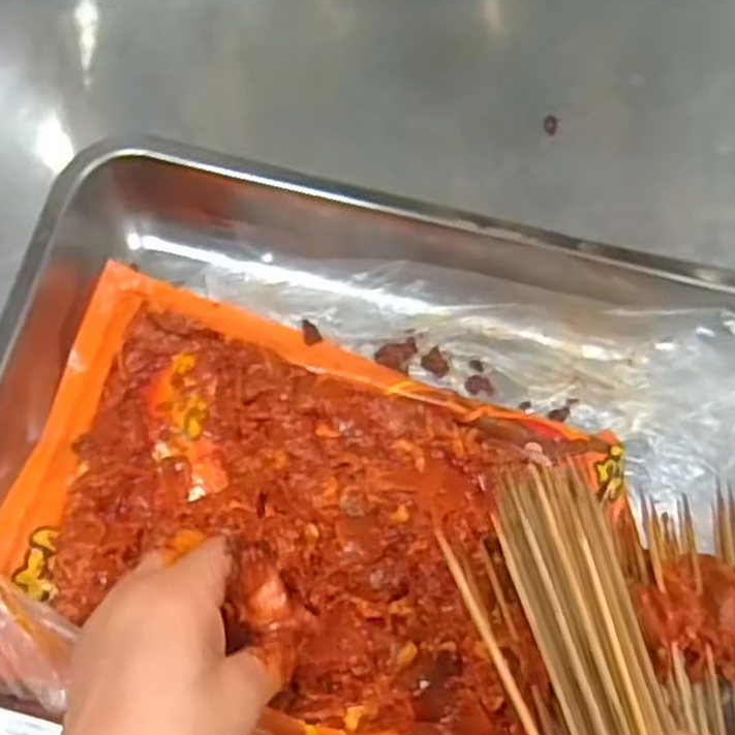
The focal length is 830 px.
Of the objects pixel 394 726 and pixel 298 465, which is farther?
pixel 298 465

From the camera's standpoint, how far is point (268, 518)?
0.382 metres

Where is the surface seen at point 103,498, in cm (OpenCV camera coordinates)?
(-12.8, 6.5, 39.2)

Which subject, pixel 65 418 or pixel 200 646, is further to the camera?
pixel 65 418

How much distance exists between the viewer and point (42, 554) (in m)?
0.371

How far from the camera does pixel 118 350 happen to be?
1.393 ft

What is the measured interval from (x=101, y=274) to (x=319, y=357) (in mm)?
124

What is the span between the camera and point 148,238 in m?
0.454

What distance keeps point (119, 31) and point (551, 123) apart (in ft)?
0.834

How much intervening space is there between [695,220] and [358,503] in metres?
0.252

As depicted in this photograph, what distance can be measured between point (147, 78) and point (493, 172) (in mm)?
206

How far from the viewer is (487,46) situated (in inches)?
20.82

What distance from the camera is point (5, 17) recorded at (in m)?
0.531

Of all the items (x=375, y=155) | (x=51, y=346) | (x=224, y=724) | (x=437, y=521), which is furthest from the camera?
(x=375, y=155)

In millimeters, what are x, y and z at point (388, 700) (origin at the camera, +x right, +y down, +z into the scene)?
(9, 149, 349)

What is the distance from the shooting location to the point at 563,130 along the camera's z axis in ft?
1.668

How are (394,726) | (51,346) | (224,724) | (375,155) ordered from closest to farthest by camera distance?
1. (224,724)
2. (394,726)
3. (51,346)
4. (375,155)

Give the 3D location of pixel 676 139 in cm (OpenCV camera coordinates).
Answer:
(17.1, -12.1, 50.6)

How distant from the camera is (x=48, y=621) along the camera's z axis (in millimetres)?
336

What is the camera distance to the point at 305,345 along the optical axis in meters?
0.430

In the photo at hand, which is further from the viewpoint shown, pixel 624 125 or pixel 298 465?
pixel 624 125

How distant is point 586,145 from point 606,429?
0.174m
